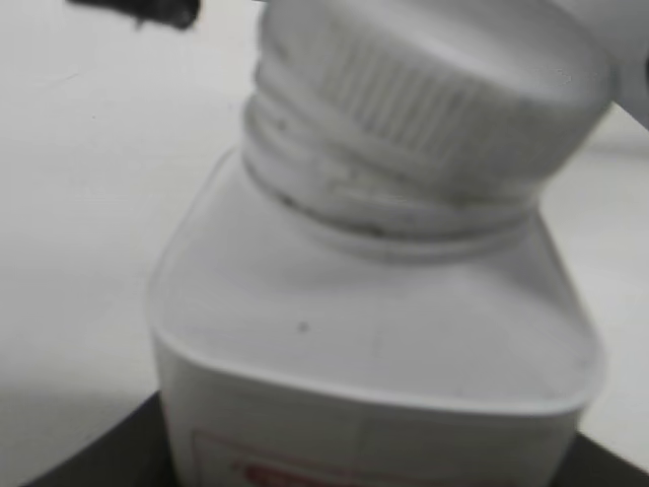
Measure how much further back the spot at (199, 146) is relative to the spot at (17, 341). roughly 0.115 meters
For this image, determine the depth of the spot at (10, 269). roughly 0.178 meters
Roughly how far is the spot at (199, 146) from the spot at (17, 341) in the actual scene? roughly 0.141 meters
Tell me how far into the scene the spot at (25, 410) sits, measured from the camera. roughly 0.134 meters
